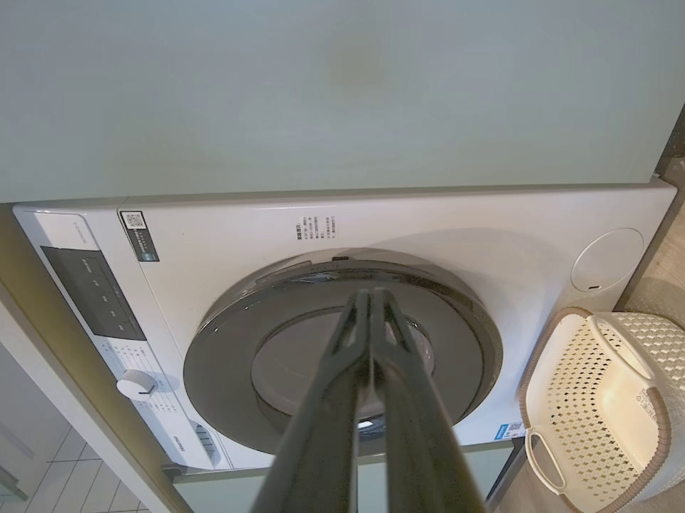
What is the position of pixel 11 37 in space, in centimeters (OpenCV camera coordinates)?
(-26.7, -17.7, 28.7)

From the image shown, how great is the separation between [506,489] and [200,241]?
3.769ft

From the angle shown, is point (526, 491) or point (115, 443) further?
point (526, 491)

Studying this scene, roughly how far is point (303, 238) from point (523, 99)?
0.274 meters

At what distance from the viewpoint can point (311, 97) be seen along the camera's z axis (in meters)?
0.326

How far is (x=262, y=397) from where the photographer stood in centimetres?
57.6

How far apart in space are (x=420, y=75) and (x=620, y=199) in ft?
0.986

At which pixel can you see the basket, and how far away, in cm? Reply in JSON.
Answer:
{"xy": [633, 399], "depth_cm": 50.4}

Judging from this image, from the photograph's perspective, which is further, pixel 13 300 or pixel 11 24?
pixel 13 300

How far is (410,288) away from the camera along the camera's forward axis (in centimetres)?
41.4

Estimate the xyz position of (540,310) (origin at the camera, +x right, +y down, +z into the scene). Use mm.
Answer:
(297, 81, 502)

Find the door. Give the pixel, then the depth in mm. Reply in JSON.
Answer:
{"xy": [226, 349], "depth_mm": 472}

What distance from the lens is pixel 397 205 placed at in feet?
1.282

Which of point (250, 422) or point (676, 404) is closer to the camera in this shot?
point (676, 404)

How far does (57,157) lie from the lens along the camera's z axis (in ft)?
1.126

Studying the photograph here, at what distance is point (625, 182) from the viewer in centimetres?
38.7

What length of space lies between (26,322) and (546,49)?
64.6cm

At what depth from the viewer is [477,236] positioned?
16.55 inches

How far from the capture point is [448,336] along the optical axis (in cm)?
48.6
